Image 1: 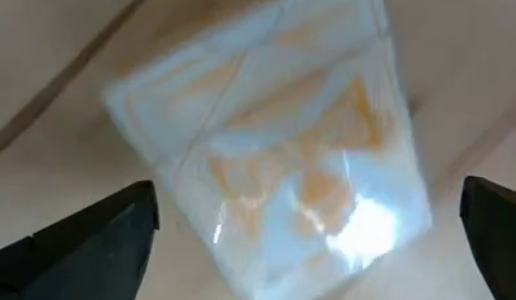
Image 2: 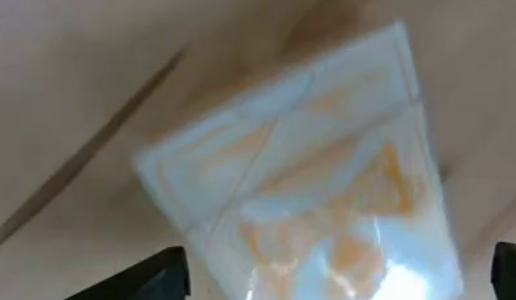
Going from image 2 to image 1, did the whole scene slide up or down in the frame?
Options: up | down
up
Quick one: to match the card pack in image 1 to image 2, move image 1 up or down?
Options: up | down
down
